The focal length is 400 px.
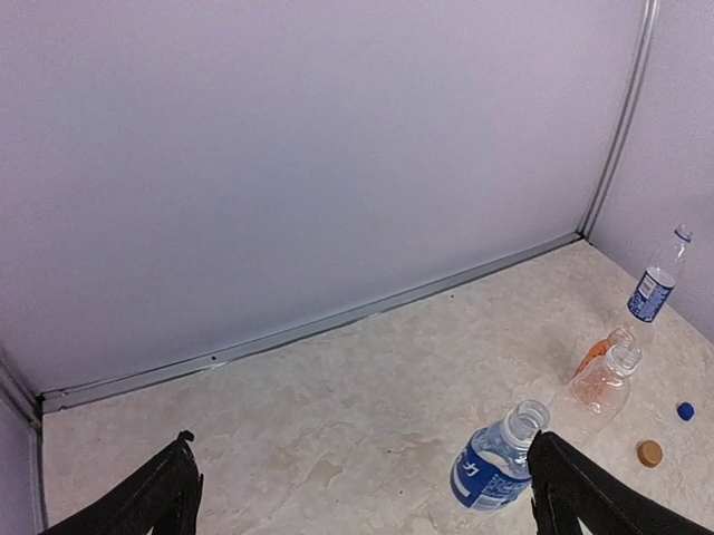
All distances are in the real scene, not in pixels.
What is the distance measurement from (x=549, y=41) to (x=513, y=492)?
60.9cm

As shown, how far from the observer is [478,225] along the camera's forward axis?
66.5 centimetres

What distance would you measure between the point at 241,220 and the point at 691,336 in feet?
2.80

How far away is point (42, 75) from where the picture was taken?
239mm

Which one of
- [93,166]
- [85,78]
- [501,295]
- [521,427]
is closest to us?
[521,427]

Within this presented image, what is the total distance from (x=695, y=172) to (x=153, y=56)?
95.5 cm

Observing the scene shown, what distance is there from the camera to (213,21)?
297mm

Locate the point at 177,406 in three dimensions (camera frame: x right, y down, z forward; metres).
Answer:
(-0.224, 0.171, 0.434)

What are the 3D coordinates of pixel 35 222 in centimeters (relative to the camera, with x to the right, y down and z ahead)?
(-32.9, -4.7, 30.6)

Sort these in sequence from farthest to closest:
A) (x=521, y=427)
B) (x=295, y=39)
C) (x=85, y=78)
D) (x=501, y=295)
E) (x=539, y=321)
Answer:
(x=501, y=295), (x=539, y=321), (x=295, y=39), (x=85, y=78), (x=521, y=427)

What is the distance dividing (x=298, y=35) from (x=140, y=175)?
212 mm

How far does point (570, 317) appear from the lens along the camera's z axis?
62.3 centimetres

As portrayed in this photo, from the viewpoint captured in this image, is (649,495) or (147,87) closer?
(147,87)

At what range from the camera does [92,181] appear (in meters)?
0.32

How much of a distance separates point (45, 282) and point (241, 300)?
0.26 m

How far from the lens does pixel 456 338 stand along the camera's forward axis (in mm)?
568

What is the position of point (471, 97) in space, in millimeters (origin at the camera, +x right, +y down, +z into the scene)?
(156, -236, 496)

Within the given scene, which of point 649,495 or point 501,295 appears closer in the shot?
point 649,495

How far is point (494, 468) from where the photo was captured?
245 mm

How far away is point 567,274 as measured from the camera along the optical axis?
723mm

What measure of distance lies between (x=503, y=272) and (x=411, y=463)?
430mm

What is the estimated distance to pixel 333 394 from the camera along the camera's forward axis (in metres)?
0.48

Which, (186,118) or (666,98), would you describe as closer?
(186,118)
